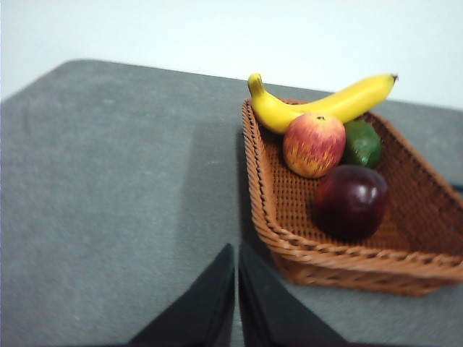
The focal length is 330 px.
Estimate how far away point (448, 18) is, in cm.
66.6
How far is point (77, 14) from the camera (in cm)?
62.4
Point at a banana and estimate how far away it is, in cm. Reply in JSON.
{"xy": [348, 104], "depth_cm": 41.4}
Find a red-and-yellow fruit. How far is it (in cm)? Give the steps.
Location: (314, 141)
Edges: (308, 177), (319, 113)
Apparent span = sqrt((319 - 308)^2 + (177 - 113)^2) = 65 px
True span ≈ 7.3 cm
Distance from the camera = focal length * true span / apparent span = 330 * 7.3 / 65 = 37.1 cm
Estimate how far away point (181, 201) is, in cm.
32.9
